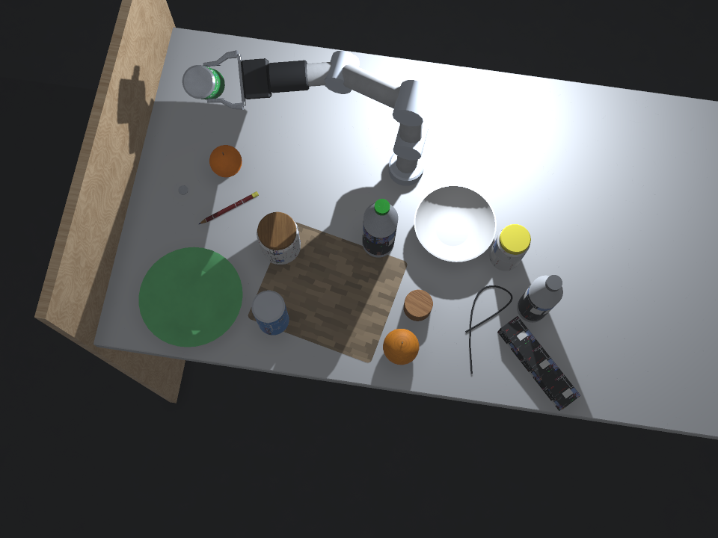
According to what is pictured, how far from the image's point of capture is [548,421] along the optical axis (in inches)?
96.89

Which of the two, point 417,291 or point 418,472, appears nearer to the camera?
point 417,291

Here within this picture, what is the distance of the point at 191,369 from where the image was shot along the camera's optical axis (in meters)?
2.494

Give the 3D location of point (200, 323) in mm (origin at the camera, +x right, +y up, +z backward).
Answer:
(-334, -116, -1667)

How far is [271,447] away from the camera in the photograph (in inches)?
95.50

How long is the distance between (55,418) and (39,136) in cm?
97.3

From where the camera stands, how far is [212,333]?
165.1cm

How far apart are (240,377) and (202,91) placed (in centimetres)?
114.8

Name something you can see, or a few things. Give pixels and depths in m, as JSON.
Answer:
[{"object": "bottle", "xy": [379, 229], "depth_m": 1.567}]

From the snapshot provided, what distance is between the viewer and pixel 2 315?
253.7 cm

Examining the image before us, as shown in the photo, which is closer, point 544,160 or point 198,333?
point 198,333

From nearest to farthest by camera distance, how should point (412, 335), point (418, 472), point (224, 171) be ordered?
point (412, 335)
point (224, 171)
point (418, 472)

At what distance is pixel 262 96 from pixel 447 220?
0.480 meters

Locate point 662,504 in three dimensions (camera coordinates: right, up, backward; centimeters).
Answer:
(91.5, -71.2, -239.1)

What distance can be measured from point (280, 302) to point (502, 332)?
0.465 meters

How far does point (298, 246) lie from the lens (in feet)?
5.500

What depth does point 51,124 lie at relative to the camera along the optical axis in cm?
273.9

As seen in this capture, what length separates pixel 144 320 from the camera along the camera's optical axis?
5.426 feet
